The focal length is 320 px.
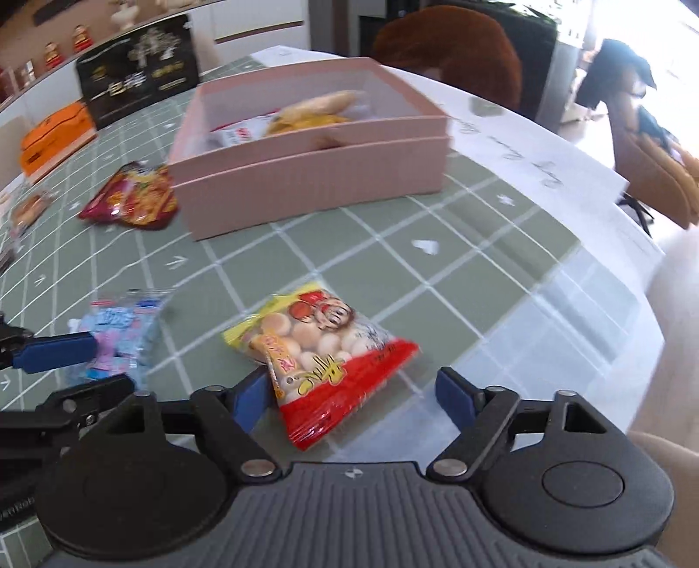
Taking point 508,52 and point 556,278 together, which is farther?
point 508,52

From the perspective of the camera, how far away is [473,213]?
24.0cm

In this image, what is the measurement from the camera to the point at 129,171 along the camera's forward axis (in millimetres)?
265

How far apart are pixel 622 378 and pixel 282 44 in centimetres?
162.4

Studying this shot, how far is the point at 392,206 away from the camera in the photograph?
0.242 metres

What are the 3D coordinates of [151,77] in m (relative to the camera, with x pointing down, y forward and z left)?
(-0.405, 0.420, 0.377)

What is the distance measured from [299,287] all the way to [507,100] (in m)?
0.915

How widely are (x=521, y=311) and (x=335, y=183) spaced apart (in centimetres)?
15.3

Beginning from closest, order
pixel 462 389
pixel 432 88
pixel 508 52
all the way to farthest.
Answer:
pixel 462 389 → pixel 432 88 → pixel 508 52

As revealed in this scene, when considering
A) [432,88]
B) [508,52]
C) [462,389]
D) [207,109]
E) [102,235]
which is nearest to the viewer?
[462,389]

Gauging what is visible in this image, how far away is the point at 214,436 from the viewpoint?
66mm

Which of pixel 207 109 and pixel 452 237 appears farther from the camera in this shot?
pixel 207 109

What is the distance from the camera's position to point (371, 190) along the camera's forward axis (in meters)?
0.236

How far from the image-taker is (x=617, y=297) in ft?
0.635

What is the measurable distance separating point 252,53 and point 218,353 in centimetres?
148.1

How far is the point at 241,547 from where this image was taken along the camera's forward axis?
0.036m

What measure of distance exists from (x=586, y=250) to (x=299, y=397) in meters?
0.251

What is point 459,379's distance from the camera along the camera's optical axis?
11.3 centimetres

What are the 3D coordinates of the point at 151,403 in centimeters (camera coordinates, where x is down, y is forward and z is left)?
(3.1, 7.7, 5.8)

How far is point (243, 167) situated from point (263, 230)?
0.052 metres

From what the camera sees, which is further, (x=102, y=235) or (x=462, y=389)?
(x=102, y=235)

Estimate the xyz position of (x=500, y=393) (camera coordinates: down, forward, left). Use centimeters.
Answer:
(2.9, 8.7, -4.4)

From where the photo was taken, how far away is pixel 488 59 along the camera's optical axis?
2.216 feet
